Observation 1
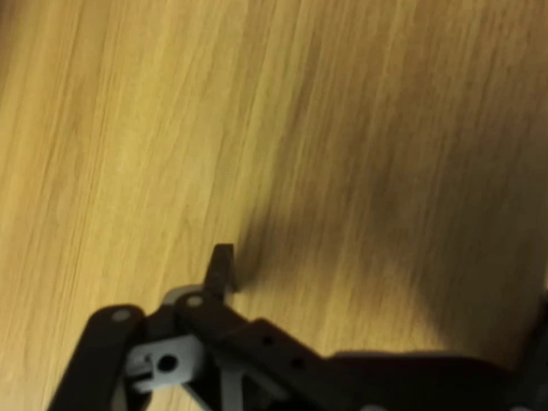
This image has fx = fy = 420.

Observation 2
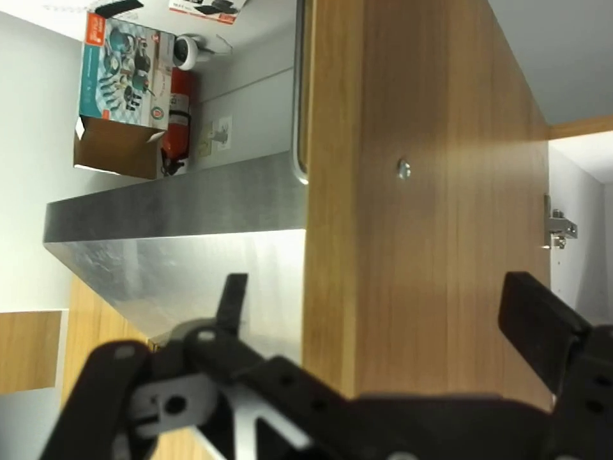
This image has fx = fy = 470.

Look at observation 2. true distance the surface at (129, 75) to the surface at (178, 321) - 78.8 cm
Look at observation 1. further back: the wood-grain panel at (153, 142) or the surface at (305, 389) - the wood-grain panel at (153, 142)
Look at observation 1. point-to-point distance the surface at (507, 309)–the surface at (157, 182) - 13.4 cm
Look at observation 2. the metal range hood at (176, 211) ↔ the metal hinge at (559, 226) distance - 43.6 cm
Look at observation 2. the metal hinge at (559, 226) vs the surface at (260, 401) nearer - the surface at (260, 401)
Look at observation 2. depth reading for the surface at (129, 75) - 128.4 cm
